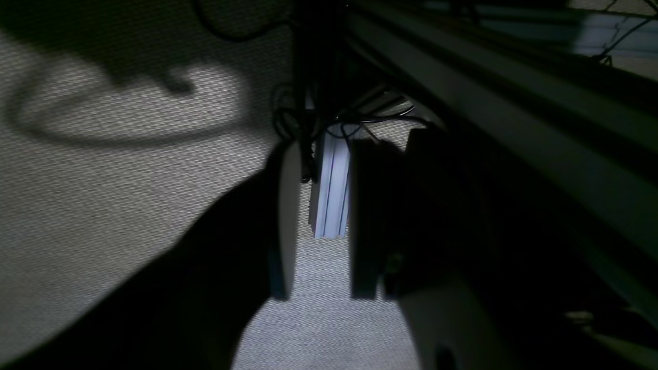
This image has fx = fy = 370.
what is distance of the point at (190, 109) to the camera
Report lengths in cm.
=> ~57.1 cm.
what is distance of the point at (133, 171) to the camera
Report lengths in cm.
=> ~60.8 cm.
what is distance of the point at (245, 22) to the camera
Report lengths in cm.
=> ~52.6 cm.
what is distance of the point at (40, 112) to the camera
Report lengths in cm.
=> ~54.6 cm.
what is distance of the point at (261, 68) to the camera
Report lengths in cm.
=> ~55.3 cm.
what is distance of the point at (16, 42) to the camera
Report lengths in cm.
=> ~49.8 cm.
